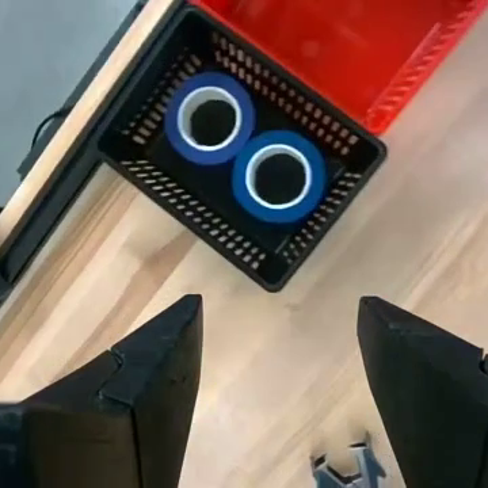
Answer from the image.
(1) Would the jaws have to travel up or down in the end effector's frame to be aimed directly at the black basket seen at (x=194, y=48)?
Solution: Up.
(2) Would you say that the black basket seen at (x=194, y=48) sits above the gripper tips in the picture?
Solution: Yes.
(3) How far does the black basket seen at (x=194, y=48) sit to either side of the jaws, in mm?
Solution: 43 mm left.
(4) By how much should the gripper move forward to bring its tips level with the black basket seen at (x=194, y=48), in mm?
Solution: 229 mm.
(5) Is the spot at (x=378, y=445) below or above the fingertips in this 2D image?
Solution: Below.
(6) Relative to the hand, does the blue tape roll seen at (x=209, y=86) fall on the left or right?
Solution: Left.
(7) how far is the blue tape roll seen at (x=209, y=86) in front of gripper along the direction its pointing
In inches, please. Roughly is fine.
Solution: 9 in.
